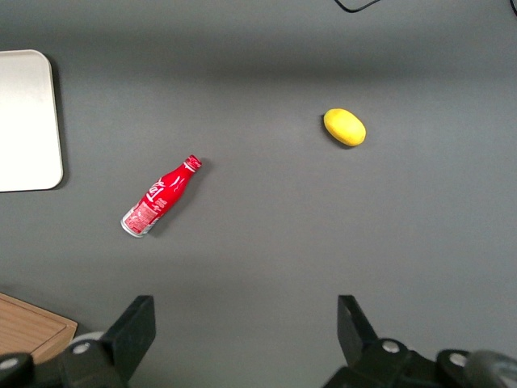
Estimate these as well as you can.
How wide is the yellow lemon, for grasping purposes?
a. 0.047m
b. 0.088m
a

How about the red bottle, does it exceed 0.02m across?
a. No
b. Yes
b

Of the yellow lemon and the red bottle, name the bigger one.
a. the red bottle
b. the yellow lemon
a

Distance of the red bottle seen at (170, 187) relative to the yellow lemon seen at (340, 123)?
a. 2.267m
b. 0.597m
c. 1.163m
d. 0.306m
d

